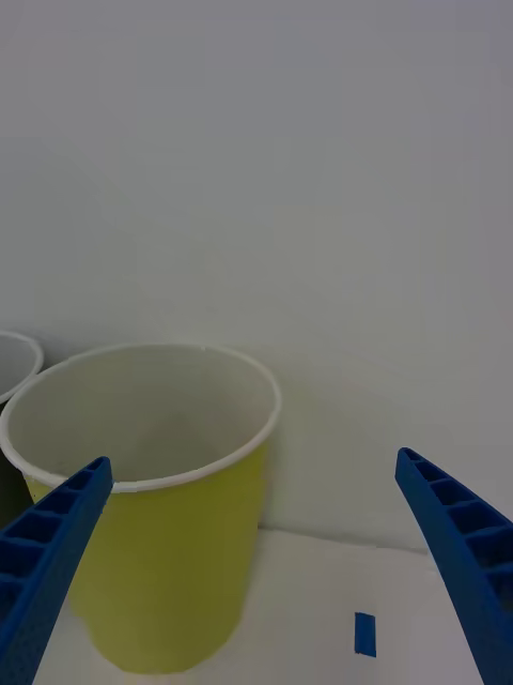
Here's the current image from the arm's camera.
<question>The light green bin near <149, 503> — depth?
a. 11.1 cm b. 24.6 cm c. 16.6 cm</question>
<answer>b. 24.6 cm</answer>
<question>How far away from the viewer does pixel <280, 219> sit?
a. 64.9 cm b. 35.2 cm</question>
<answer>b. 35.2 cm</answer>
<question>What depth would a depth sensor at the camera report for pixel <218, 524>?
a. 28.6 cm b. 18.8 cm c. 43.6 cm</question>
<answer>a. 28.6 cm</answer>
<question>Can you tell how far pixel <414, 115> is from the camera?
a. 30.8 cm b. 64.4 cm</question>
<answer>a. 30.8 cm</answer>
